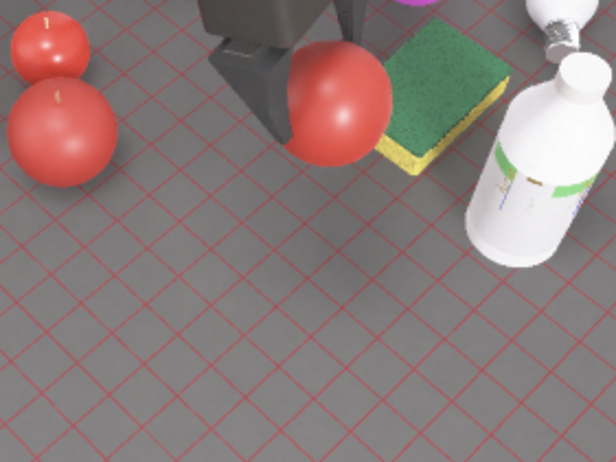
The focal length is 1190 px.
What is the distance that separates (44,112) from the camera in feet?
2.690

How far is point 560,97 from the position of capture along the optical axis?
75.4 centimetres

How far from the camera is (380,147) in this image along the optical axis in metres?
0.913

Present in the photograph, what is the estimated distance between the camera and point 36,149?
82.1 cm

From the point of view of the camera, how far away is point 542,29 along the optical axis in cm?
97.1

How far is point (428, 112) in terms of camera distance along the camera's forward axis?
2.971ft

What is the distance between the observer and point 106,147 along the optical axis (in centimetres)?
84.2

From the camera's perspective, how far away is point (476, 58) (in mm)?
937

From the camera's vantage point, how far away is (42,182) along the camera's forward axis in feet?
2.784
